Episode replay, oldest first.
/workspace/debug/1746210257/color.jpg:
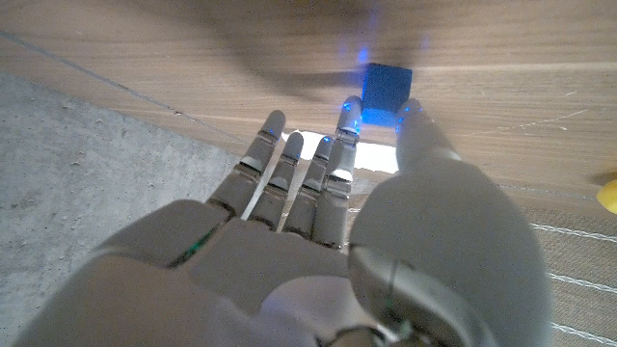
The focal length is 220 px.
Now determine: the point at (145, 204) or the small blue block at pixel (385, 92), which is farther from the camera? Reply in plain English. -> The point at (145, 204) is the farther one.
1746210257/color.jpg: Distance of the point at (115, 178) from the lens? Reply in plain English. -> 47.6 cm.
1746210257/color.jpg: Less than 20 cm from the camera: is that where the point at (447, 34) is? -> yes
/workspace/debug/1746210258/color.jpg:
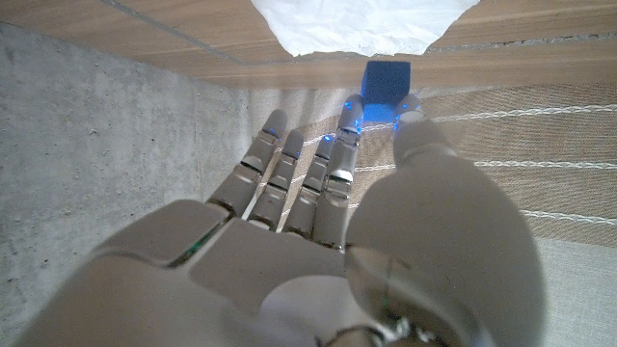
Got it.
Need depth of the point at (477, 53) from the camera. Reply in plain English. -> About 31.6 cm from the camera.
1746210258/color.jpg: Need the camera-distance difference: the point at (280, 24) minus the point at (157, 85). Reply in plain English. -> Close to -26.6 cm.
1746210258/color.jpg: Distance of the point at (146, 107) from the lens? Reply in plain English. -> About 48.7 cm from the camera.
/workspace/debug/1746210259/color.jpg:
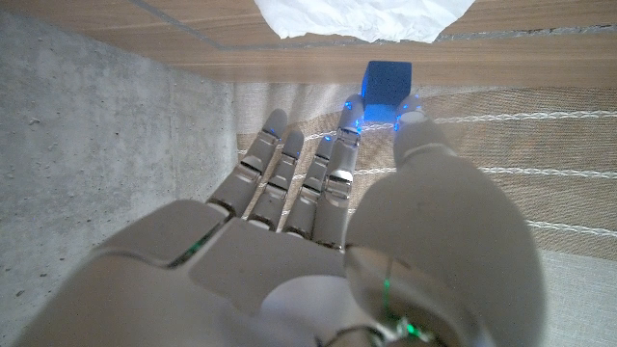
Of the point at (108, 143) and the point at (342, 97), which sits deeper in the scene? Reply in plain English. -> The point at (342, 97), by depth.
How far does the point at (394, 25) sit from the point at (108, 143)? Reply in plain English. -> Around 53.7 cm.
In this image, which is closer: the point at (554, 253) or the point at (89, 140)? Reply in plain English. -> The point at (89, 140) is closer to the camera.
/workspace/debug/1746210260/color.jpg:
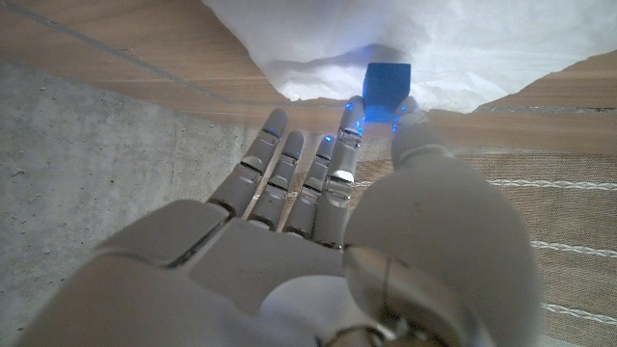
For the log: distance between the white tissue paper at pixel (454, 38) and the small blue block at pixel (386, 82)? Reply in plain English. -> Looks like 3.7 cm.
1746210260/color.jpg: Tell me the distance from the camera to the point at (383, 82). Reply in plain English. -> About 12.5 cm.
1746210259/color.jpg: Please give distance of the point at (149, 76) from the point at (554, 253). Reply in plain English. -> I'd say 95.8 cm.
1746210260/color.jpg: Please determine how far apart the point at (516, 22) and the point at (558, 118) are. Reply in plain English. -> ~20.8 cm
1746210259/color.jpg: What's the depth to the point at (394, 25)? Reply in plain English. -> The depth is 23.5 cm.
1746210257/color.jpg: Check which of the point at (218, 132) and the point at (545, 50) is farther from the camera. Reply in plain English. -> It would be the point at (218, 132).
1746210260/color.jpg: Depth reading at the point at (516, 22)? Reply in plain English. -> About 9.8 cm from the camera.
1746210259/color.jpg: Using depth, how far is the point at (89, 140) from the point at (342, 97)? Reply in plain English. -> That's roughly 54.3 cm.
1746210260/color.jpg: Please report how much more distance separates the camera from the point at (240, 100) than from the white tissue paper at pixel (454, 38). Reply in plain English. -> The point at (240, 100) sits 20.3 cm further back.
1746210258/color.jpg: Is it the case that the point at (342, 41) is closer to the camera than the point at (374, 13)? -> no
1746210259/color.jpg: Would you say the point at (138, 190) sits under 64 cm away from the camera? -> yes
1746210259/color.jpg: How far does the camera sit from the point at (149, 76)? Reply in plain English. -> The point at (149, 76) sits about 48.2 cm away.
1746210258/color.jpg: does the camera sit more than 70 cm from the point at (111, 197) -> no
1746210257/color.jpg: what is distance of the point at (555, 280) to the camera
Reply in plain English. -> About 53.1 cm from the camera.
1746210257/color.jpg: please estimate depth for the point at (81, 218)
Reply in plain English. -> Its depth is about 43.3 cm.
